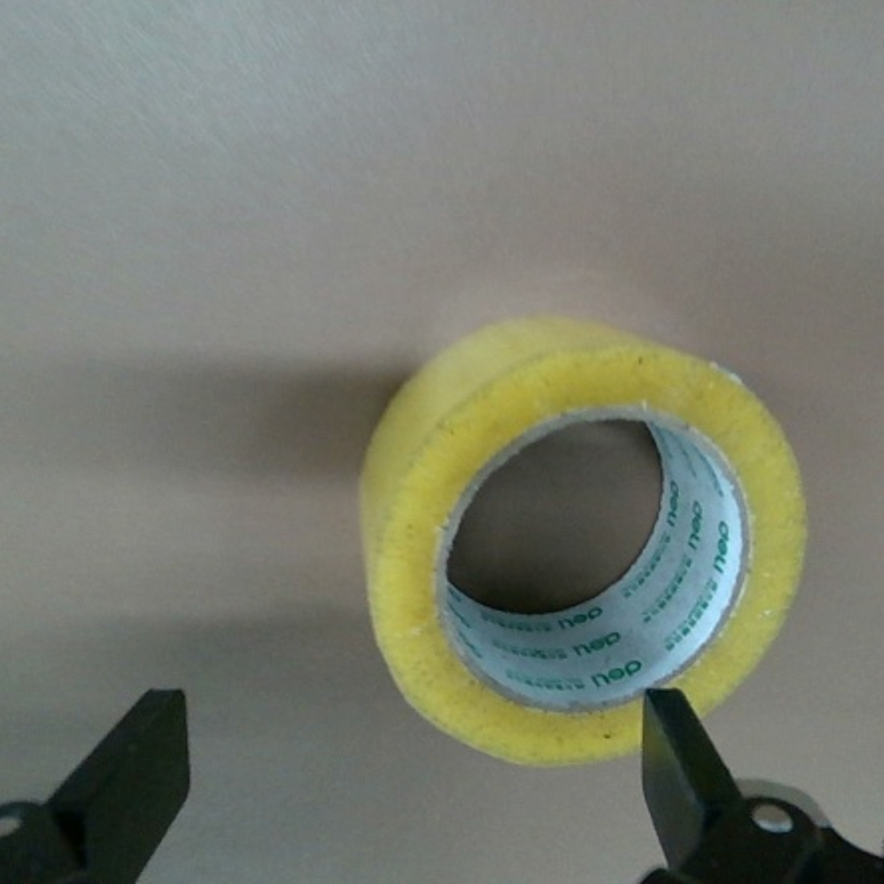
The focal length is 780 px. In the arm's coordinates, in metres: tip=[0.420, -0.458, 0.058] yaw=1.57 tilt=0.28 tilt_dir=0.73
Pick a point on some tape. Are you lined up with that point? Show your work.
Tape: pixel (535, 689)
Where the gripper would land: (411, 680)
Gap right in the picture ~ 0.031 m
Gap up in the picture ~ -0.012 m
Picture right, in the arm's axes = (cos(yaw), sin(yaw)) = (cos(1.57), sin(1.57)) = (0.001, 1.000)
Picture up, in the arm's axes = (-sin(yaw), cos(yaw)) = (-1.000, 0.001)
Move = gap right * picture right + gap up * picture up = 0.031 * (0.001, 1.000) + (-0.012) * (-1.000, 0.001) = (0.012, 0.031) m
Target = tip + move = (0.420, -0.458) + (0.012, 0.031) = (0.432, -0.427) m
Distance to move = sqrt(0.012**2 + 0.031**2) = 0.033 m
Lined up (within 0.02 m)? 0.033 >= 0.02, so no
